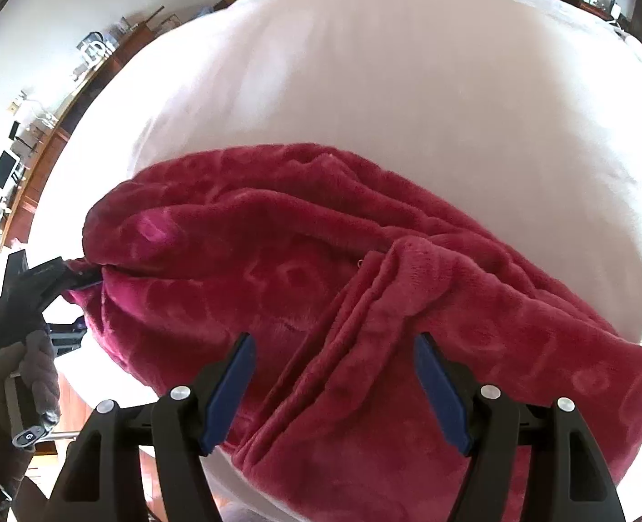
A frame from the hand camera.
> Is the camera closer to the white bed at x=403, y=81 than to the spot at x=278, y=353? Return a boolean.
False
> The spot at x=462, y=392 closer than the spot at x=218, y=292? Return a boolean.
True
> Which object lies further away from the lens, the spot at x=206, y=270 or the spot at x=313, y=45?
spot at x=313, y=45
> Can you tell how far the spot at x=247, y=285 is from the camera, in centimeters? Number only.
16.2
> Let me know the depth of the spot at x=275, y=252. In centimeters, please. Number only.
16.8
